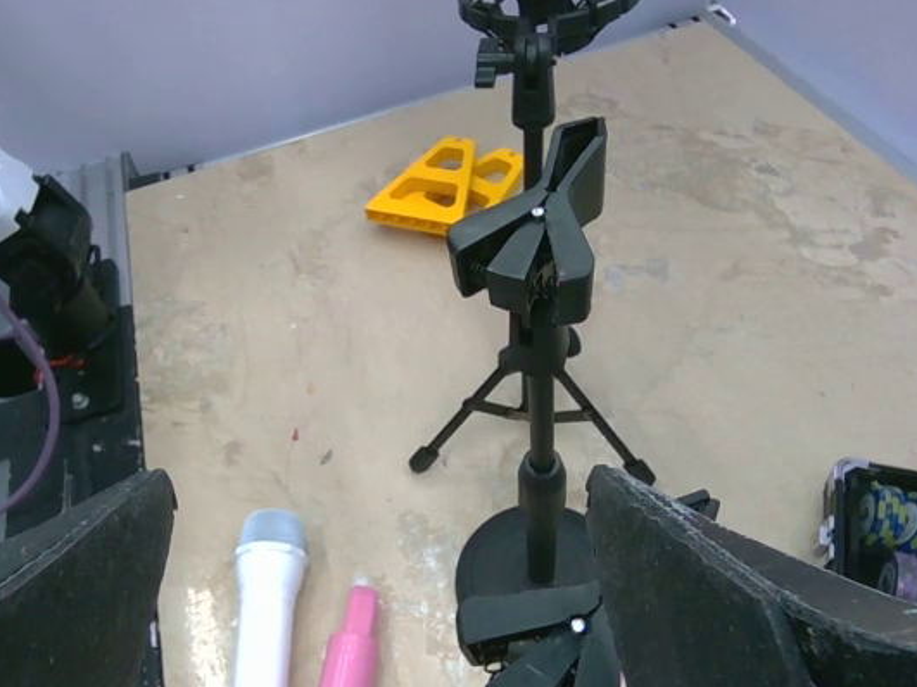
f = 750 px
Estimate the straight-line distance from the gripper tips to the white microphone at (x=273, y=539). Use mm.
It measures 351mm.
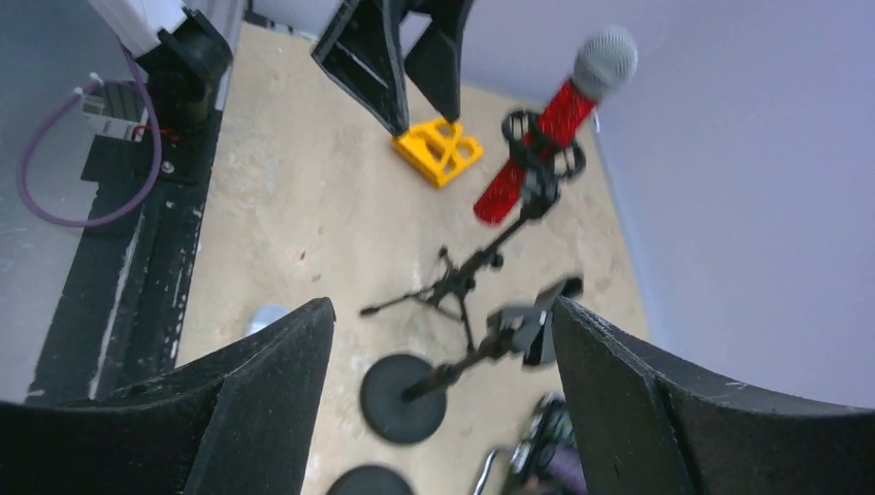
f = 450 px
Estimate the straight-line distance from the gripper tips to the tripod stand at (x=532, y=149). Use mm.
It measures 311mm.
